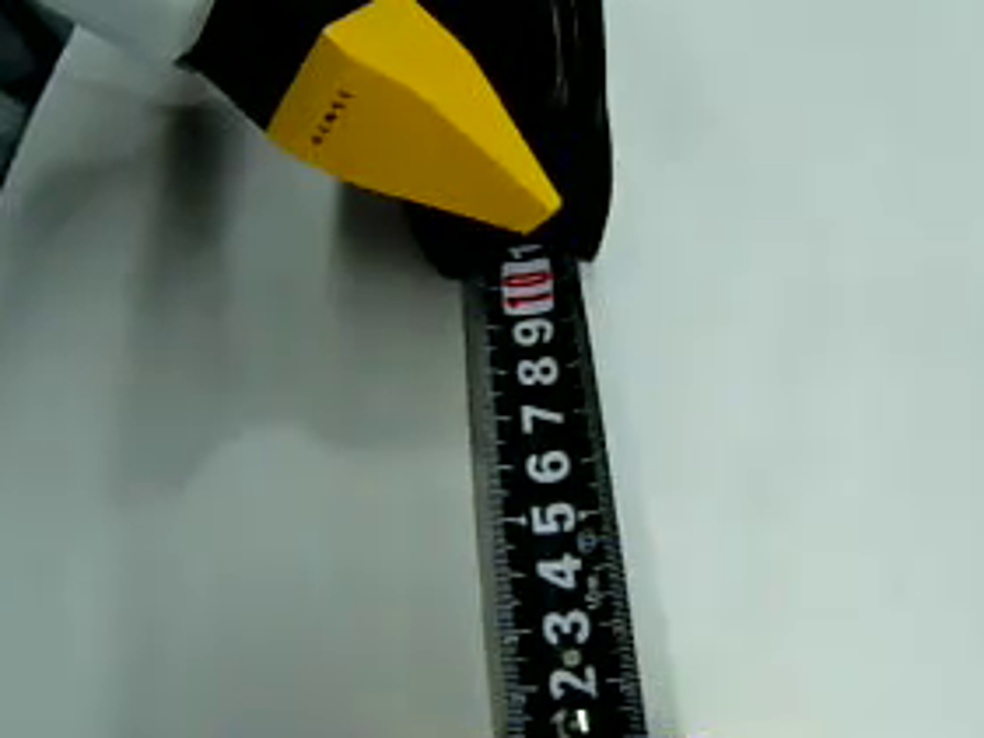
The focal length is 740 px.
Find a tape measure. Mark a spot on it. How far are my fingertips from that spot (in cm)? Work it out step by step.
Where the fingertips would meet: pixel (608, 717), depth ≈ 12.5 cm
Tape measure: pixel (572, 722), depth ≈ 10.7 cm
Ahead = object depth - fingertip depth = 10.7 - 12.5 = -1.8 cm
Right of the fingertips ≈ -0.6 cm
Down from the fingertips ≈ -0.8 cm
Straight-line distance = √(ahead² + right² + down²) = √((-1.8)² + (-0.6)² + (-0.8)²) = 2.1 cm
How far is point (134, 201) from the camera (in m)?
0.194
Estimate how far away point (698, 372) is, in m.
0.161
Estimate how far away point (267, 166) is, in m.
0.195
